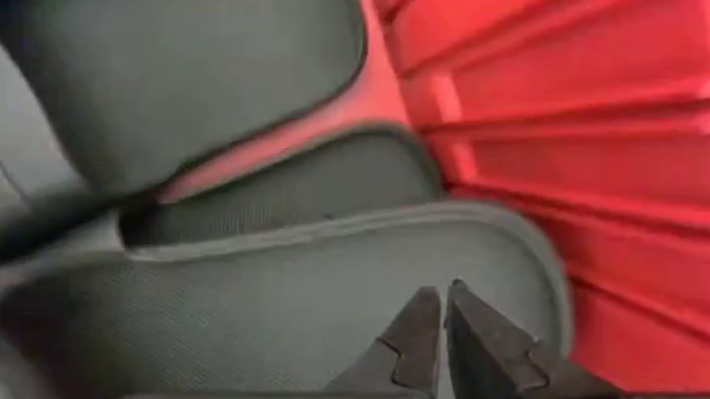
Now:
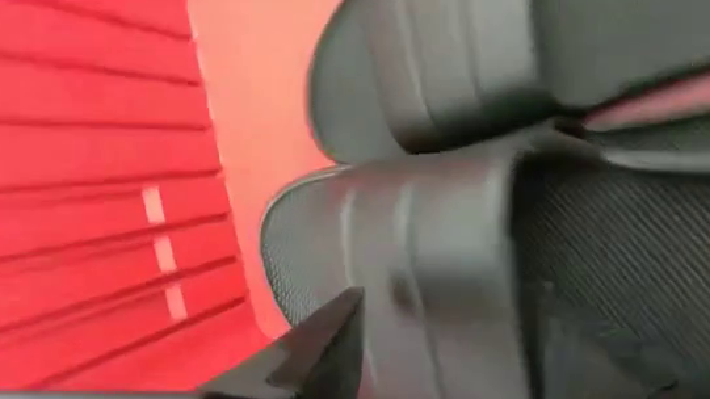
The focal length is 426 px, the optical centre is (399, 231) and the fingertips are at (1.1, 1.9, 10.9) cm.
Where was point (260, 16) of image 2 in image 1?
out of view
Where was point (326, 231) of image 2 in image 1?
out of view
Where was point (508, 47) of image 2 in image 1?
[40, 161]
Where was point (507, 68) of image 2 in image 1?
[47, 180]
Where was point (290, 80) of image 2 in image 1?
out of view
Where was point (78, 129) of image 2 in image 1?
out of view
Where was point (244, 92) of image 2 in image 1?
out of view
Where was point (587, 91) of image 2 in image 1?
[143, 176]
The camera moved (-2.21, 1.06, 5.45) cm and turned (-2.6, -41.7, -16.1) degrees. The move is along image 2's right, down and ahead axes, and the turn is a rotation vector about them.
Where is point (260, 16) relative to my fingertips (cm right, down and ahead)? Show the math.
Match in image 1: out of view, so can't triangulate
Estimated depth ~ 26.4 cm
Right of the camera ~ -8.7 cm
Down from the camera ~ -13.5 cm
Offset = (right, down, depth) - fingertips = (-8.7, -13.5, 26.4) - (1.1, 1.9, 10.9) = (-9.8, -15.4, 15.5) cm
Is that point where the fingertips would close? no
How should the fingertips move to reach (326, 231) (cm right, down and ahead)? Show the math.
Match in image 1: out of view, so can't triangulate
Estimated depth ~ 15.0 cm
Right of the camera = (x - centre x) * depth / focal length = (326 - 399) * 15.0 / 426 = -2.6 cm
Down from the camera = (y - centre y) * depth / focal length = (231 - 231) * 15.0 / 426 = 0.0 cm
Offset = (right, down, depth) - fingertips = (-2.6, 0.0, 15.0) - (1.1, 1.9, 10.9) = (-3.7, -1.9, 4.1) cm
Is that point where the fingertips would close? no
